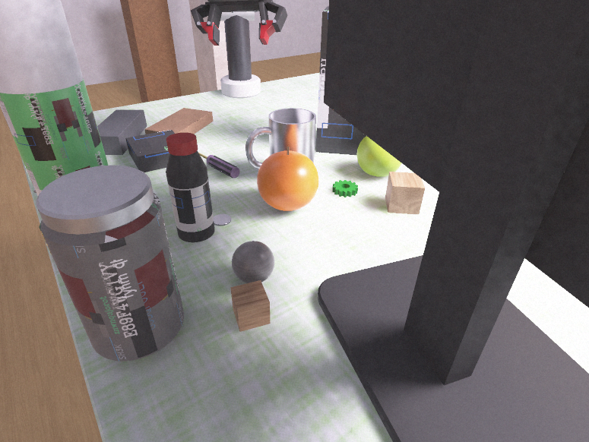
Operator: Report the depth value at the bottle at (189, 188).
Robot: About 40.4 centimetres.
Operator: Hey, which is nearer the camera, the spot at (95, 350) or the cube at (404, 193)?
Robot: The spot at (95, 350).
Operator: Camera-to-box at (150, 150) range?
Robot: About 58.1 centimetres.
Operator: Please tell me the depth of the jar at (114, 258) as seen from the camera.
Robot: About 25.2 centimetres.
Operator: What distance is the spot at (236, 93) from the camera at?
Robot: About 88.3 centimetres.
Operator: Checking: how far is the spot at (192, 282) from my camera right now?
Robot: About 39.0 centimetres.
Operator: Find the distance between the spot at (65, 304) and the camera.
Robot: About 36.4 centimetres.
